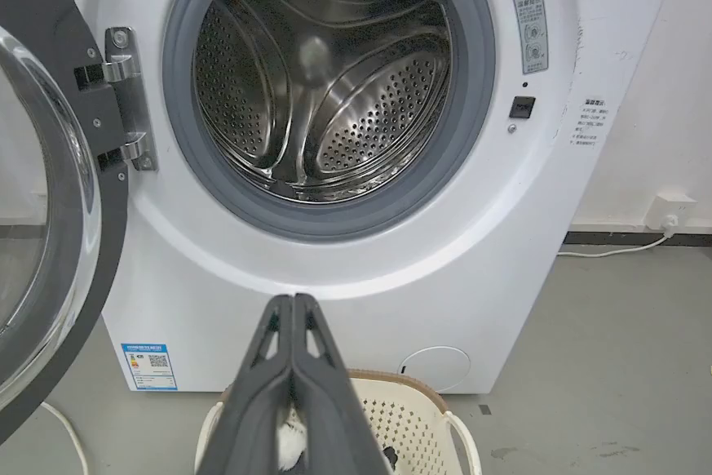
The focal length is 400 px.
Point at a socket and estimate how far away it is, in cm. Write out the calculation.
Pixel: (670, 204)
Opposite edges: (660, 230), (680, 191)
Size in the image = sqrt((680 - 660)^2 + (230 - 191)^2) = 44 px
True size: about 11.6 cm
Depth = focal length * true size / size in the image = 400 * 11.6 / 44 = 105.5 cm
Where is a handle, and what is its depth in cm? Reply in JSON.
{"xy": [453, 418], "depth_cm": 47.4}
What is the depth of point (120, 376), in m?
0.720
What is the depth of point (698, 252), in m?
1.089
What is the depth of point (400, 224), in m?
0.492
